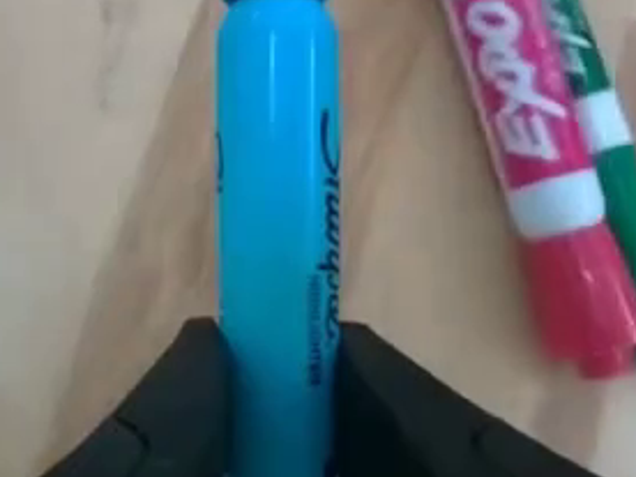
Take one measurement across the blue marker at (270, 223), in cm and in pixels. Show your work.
True span: about 1.6 cm
Opposite edges: (221, 223), (340, 223)
Span in pixels = 340 - 221 = 119 px
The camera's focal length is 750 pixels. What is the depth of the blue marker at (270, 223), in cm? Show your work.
Distance = focal length * true span / span in pixels = 750 * 1.6 / 119 = 10.1 cm
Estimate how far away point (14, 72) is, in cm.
14.6
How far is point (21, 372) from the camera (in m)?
0.14
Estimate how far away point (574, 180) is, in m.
0.14
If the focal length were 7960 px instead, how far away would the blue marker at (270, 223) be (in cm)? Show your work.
Distance = focal length * true span / span in pixels = 7960 * 1.6 / 119 = 107.0 cm
